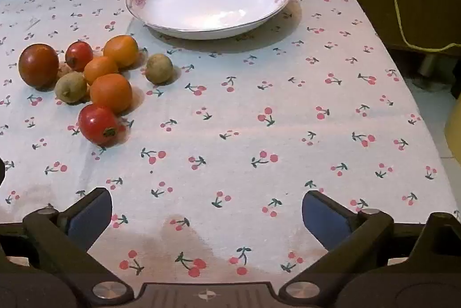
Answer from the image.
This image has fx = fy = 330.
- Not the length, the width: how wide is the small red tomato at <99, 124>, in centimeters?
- 3.3 centimeters.
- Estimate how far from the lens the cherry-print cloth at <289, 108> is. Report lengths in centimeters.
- 25.9 centimeters.
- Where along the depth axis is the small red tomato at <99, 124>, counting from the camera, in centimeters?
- 23.1 centimeters.
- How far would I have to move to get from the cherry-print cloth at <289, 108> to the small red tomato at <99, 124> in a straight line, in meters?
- 0.147 meters.
